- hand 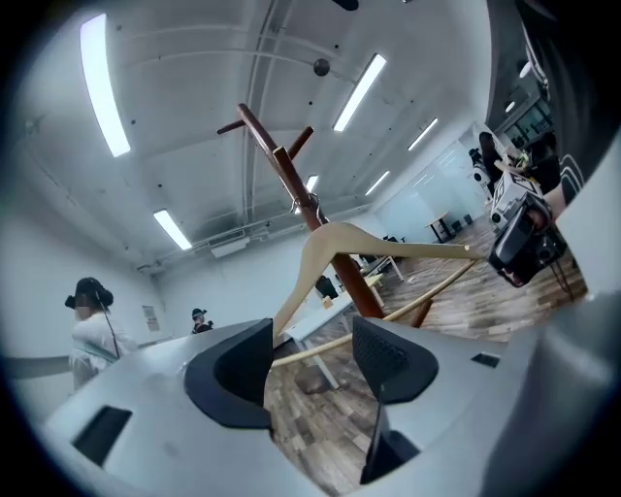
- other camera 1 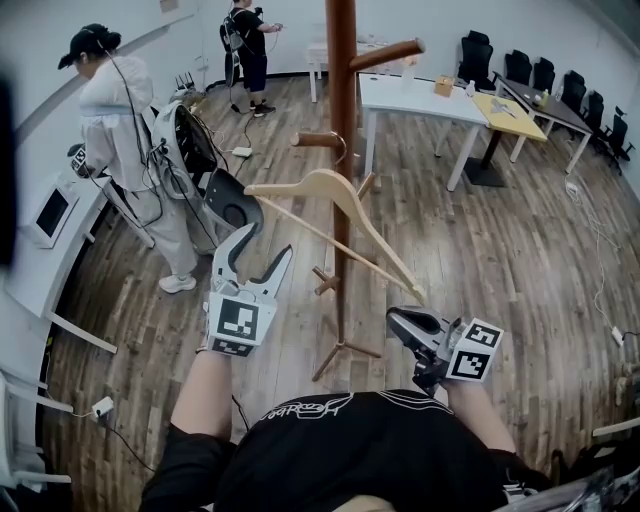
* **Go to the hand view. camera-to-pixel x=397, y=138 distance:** 3.94 m.
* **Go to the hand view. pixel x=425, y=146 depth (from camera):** 3.79 m.
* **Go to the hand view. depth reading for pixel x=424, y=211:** 4.53 m.
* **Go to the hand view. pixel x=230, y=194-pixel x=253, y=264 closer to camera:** Pixel x=230, y=194.
